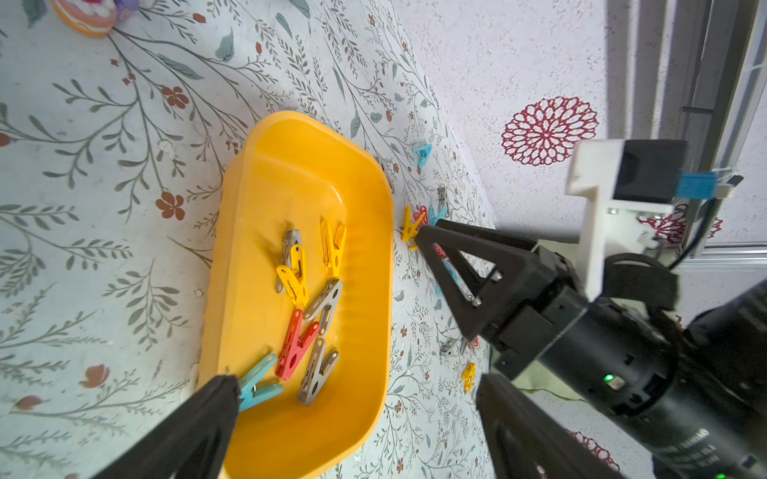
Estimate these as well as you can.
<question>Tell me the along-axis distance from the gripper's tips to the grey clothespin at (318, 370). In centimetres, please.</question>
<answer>Roughly 11.3 cm ahead of the tips.</answer>
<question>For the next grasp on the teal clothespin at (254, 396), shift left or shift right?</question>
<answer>Left!</answer>
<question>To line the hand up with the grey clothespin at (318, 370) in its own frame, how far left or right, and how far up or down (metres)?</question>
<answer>To line the gripper up with the grey clothespin at (318, 370) in its own frame, it should move 0.044 m left and 0.134 m down.</answer>
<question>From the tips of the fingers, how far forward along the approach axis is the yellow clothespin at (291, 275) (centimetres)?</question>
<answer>About 12.0 cm.</answer>
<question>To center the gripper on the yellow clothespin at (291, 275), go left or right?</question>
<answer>For the yellow clothespin at (291, 275), it's left.</answer>
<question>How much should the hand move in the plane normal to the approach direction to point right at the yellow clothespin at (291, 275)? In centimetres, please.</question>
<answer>You'd move 5.9 cm left and 3.6 cm down.</answer>
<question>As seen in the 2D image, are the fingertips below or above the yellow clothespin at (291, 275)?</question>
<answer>In the 2D image, the fingertips are below the yellow clothespin at (291, 275).</answer>
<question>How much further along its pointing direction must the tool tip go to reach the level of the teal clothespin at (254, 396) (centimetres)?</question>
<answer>About 7.4 cm, forward only.</answer>
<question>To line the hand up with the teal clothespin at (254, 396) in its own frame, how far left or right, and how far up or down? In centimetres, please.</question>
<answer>It's 8.7 cm left and 11.3 cm down in the gripper's frame.</answer>
